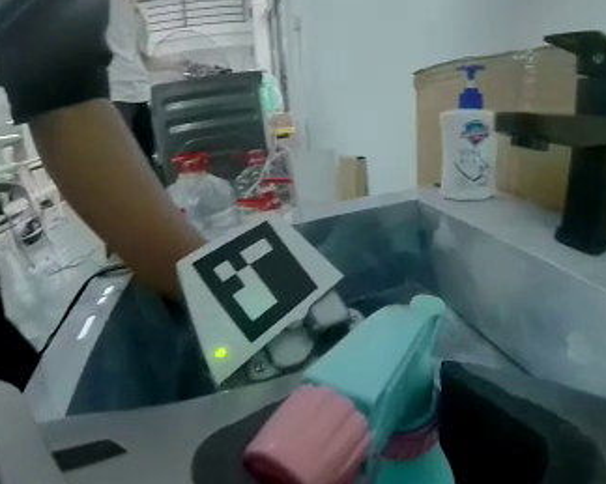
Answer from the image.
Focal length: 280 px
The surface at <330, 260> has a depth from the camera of 37.8cm.
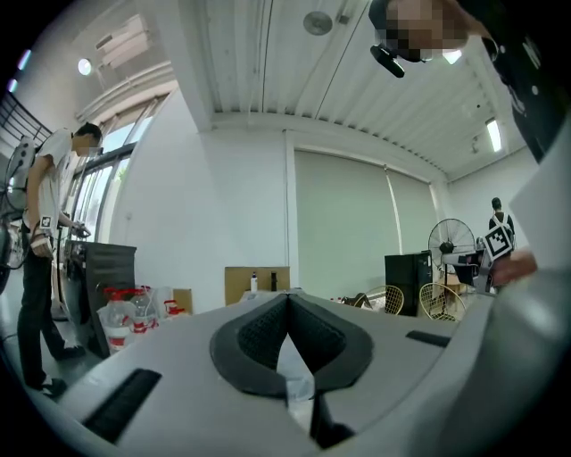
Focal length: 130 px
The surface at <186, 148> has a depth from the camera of 136.6cm.
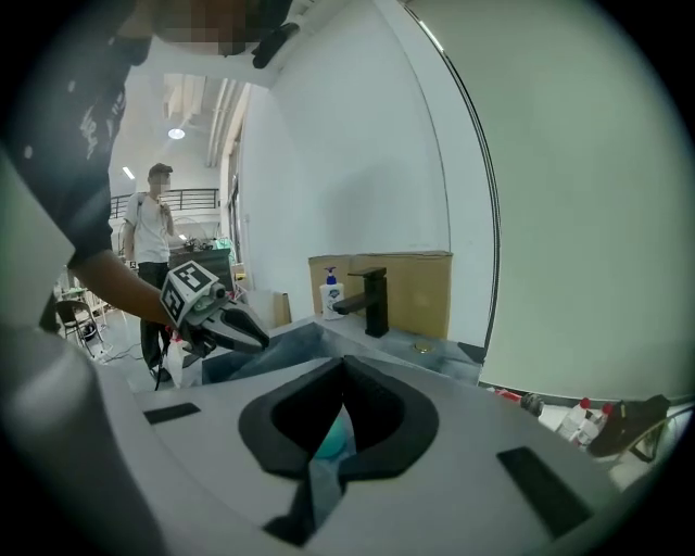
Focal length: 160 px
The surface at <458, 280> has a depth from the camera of 33.1cm.
